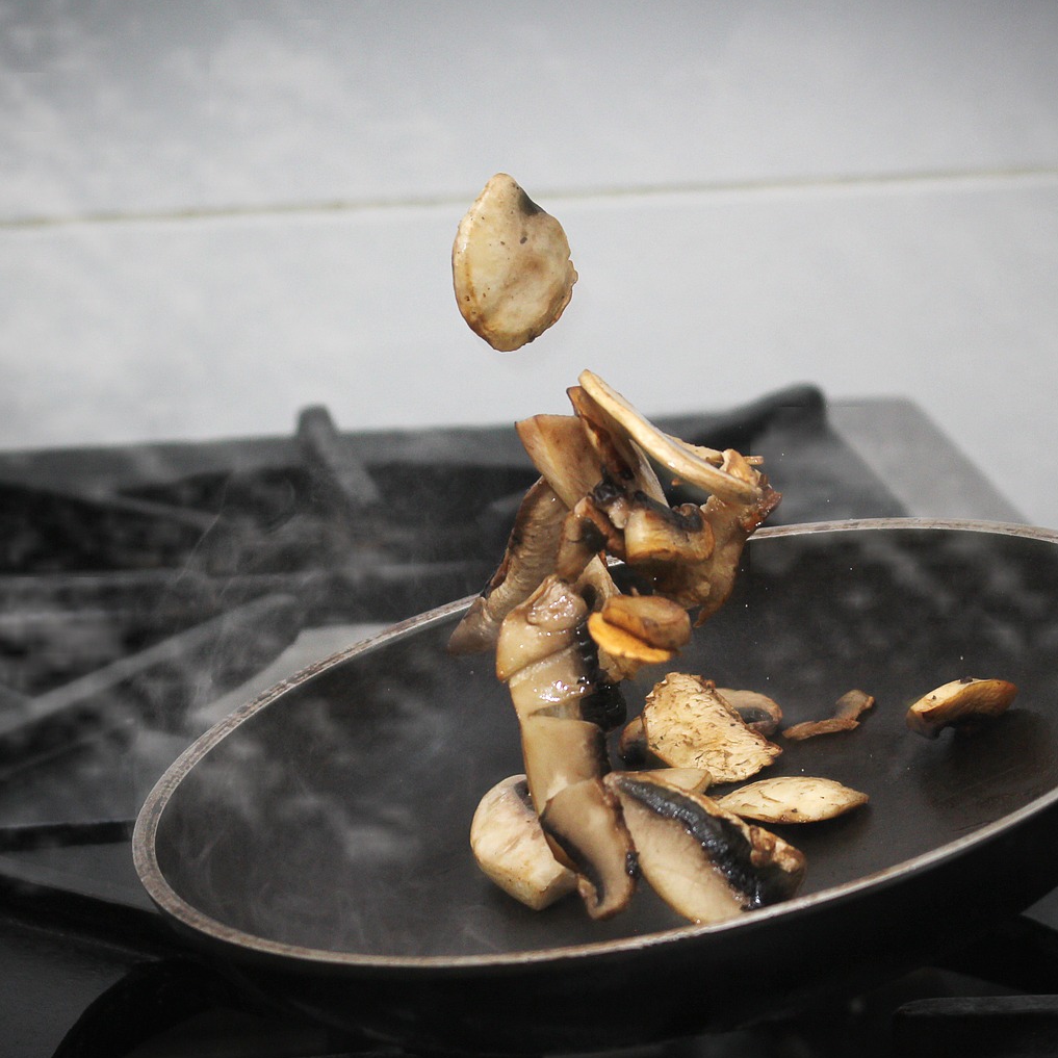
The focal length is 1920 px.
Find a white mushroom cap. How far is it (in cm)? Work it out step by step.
Position in the image: (510, 265)
Edge pixels: (502, 173), (517, 347)
Span in the image = √((517 - 502)² + (347 - 173)²) = 175 px
True span ≈ 4.0 cm
Distance from the camera = focal length · true span / span in the image = 1920 · 4.0 / 175 = 43.9 cm
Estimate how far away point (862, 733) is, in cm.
52.7
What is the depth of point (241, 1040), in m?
0.512
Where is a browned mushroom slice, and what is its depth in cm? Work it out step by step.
Position in the image: (703, 852)
Edge pixels: (607, 780), (788, 898)
Span in the image = √((788 - 607)² + (898 - 780)²) = 216 px
True span ≈ 4.7 cm
Distance from the camera = focal length · true span / span in the image = 1920 · 4.7 / 216 = 41.8 cm
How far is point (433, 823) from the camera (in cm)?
51.8
